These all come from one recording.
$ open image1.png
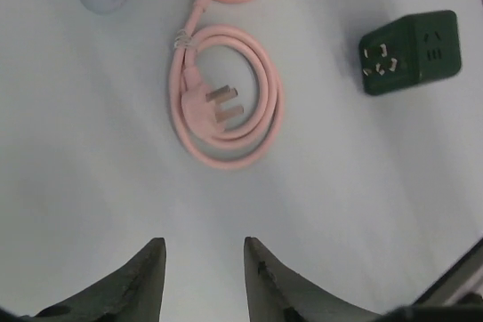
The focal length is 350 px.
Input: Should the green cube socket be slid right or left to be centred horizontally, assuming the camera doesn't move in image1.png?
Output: left
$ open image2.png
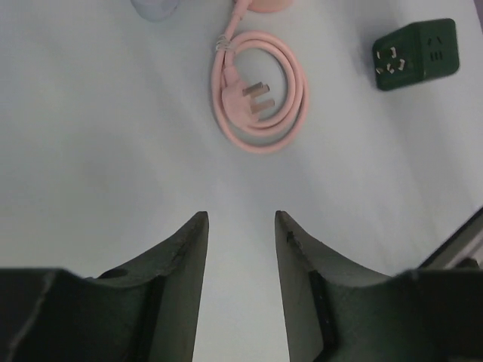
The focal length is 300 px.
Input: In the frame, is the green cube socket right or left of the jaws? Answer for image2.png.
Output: right
